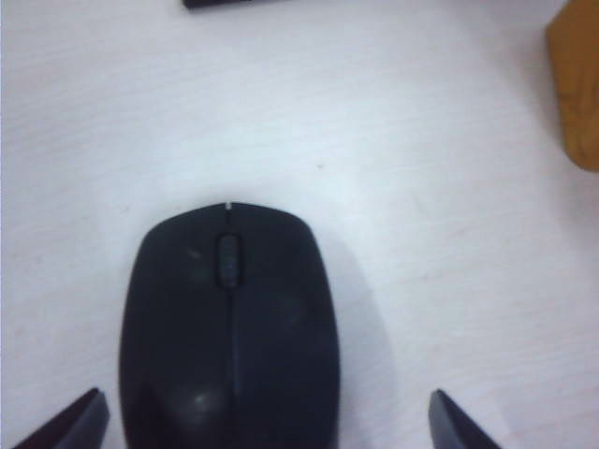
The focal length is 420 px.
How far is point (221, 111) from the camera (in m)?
0.172
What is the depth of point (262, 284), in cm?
12.2
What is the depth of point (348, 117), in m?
0.178
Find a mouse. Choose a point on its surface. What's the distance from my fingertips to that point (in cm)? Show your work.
Where the fingertips would meet: pixel (265, 395), depth ≈ 9.5 cm
Mouse: pixel (229, 357), depth ≈ 11.0 cm
Forward = object depth − fingertip depth = 11.0 − 9.5 = 1.5 cm
Right of the fingertips ≈ -1.1 cm
Down from the fingertips ≈ -0.4 cm
Total distance = √(forward² + right² + down²) = √(1.5² + (-1.1)² + (-0.4)²) = 1.9 cm
